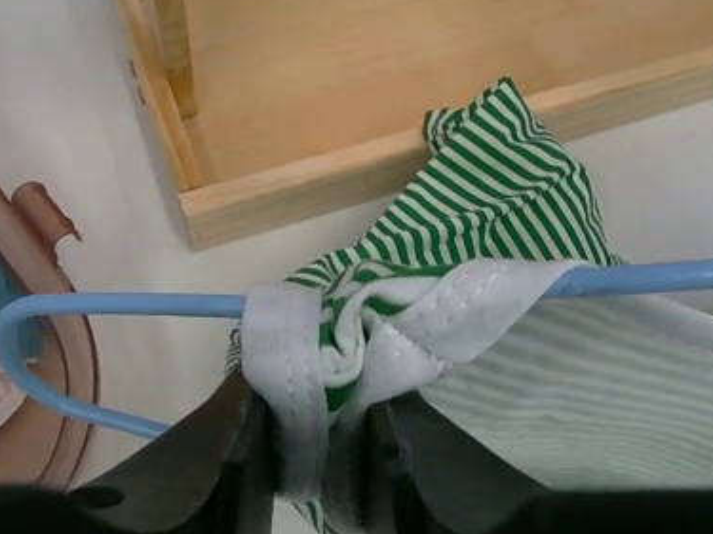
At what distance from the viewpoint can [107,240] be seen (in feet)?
1.536

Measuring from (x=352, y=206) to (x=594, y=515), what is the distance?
1.522ft

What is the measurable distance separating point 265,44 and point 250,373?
0.461 meters

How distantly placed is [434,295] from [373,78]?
0.442 meters

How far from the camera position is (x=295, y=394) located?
4.55 inches

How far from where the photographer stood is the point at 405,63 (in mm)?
547

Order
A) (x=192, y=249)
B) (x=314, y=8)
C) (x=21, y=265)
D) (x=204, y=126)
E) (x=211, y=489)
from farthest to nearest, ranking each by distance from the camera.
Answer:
1. (x=314, y=8)
2. (x=204, y=126)
3. (x=192, y=249)
4. (x=21, y=265)
5. (x=211, y=489)

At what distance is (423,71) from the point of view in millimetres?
545

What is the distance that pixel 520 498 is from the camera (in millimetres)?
76

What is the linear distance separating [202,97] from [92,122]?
7.7 centimetres

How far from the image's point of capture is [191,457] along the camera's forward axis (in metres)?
0.089

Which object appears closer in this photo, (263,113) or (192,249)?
(192,249)

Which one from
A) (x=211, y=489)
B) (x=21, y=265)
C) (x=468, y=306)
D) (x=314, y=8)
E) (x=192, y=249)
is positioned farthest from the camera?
(x=314, y=8)

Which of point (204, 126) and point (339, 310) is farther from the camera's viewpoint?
point (204, 126)

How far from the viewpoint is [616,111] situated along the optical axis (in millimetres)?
525

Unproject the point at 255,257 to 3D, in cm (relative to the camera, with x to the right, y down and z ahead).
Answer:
(-6.5, -0.6, 47.4)

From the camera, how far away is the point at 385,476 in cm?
9.0

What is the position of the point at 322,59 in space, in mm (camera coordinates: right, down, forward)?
(-25, -151, 540)

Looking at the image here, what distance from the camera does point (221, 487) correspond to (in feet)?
0.261

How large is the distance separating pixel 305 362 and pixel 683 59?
0.487m

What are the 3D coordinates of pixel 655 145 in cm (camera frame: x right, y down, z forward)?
(21.7, -8.9, 54.5)

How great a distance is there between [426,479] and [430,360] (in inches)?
1.46

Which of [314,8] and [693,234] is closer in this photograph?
[693,234]
